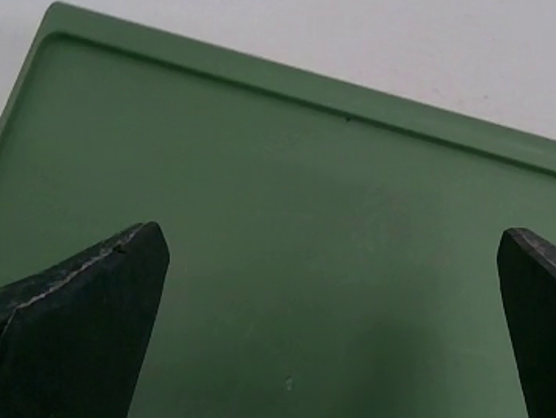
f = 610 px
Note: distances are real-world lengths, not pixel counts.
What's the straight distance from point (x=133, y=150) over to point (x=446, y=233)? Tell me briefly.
Looks like 9.6 cm.
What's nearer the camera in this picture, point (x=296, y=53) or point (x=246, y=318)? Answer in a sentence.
Point (x=246, y=318) is closest.
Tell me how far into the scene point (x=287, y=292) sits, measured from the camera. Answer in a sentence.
Point (x=287, y=292) sits about 17.7 cm away.
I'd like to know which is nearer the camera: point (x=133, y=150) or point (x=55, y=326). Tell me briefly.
Point (x=55, y=326), by the look of it.
